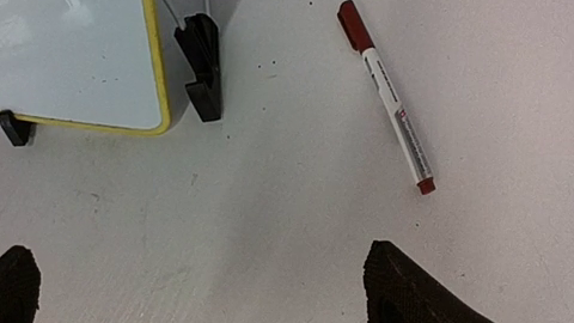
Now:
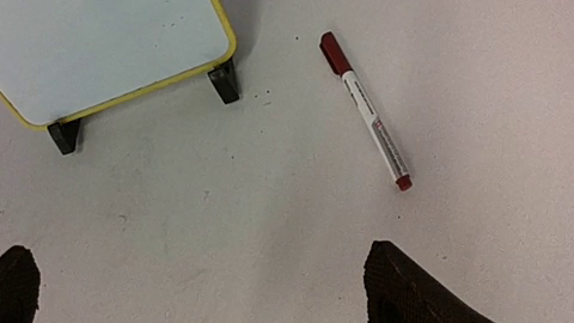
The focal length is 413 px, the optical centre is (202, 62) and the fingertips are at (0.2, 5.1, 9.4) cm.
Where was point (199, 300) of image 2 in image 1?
[179, 301]
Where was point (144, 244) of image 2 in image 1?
[118, 230]
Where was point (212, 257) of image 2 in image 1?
[197, 254]
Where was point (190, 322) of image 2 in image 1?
out of view
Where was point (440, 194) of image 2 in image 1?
[466, 202]
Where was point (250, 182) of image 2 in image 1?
[247, 168]
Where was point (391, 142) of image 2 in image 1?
[416, 137]
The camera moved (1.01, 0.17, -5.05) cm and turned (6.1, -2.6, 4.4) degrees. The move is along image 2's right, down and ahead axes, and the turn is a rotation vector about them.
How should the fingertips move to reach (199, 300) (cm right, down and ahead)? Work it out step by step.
Same point in image 1: (179, 301)
Lens distortion: large, but it mostly cancels out here
Corrected for the turn = (179, 301) rotated by (-6.1, 2.6, -4.4) degrees = (218, 364)
Parallax in y = 364 − 300 = 64 px
Pixels from centre = 364 − 62 = 302 px
Depth = (focal length × move down − pixels from centre × move ahead) / parallax = (413 × 0.17 − 302 × (-5.05)) / 64 = (70.21 − (-1525.1)) / 64 = 1595.31 / 64 = 24.9 cm
Right of the camera ≈ -0.2 cm
Down from the camera ≈ 16.1 cm
Offset = (right, down, depth) − fingertips = (-0.2, 16.1, 24.9) − (0.2, 5.1, 9.4) = (-0.4, 11.0, 15.5) cm
Between the fingers? no
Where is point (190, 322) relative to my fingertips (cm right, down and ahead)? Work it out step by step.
Same point in image 1: out of view, so can't triangulate
Depth ≈ 24.5 cm
Right of the camera ≈ -0.8 cm
Down from the camera ≈ 17.8 cm
Offset = (right, down, depth) − fingertips = (-0.8, 17.8, 24.5) − (0.2, 5.1, 9.4) = (-1.0, 12.7, 15.1) cm
Between the fingers? no
